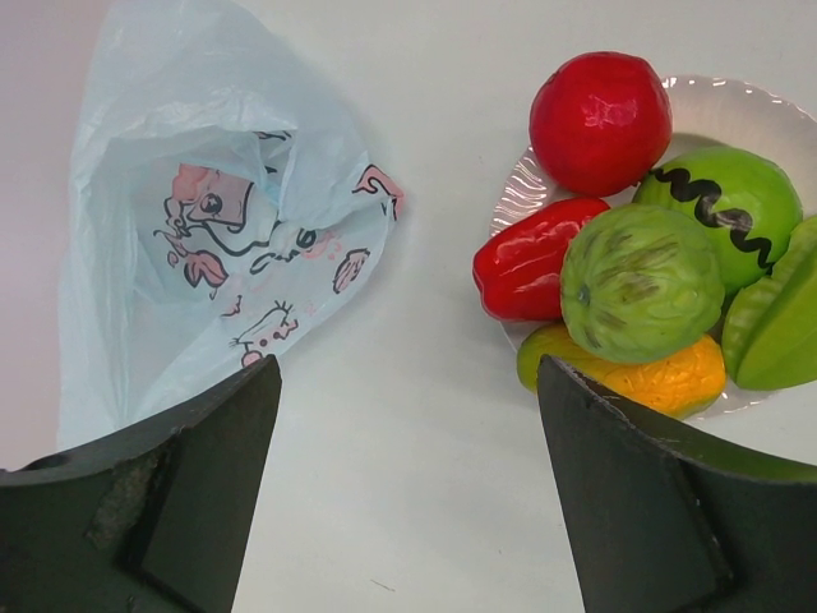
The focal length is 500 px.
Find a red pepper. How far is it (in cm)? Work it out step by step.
Position in the image: (517, 267)
Endpoints: (503, 319), (554, 204)
Size in pixels = √((554 − 503)² + (319 − 204)²) = 126 px
Physical size ≈ 7.3 cm
Distance from the camera = focal length × physical size ÷ size in pixels = 500 × 7.3 ÷ 126 = 29.0 cm
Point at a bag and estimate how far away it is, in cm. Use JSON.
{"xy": [234, 211], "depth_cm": 50.7}
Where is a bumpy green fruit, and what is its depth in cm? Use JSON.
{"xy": [642, 287], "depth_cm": 19.9}
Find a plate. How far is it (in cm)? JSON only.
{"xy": [728, 111], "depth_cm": 28.5}
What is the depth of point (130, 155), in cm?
34.0
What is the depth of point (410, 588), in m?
0.430
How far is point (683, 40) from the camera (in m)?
0.322
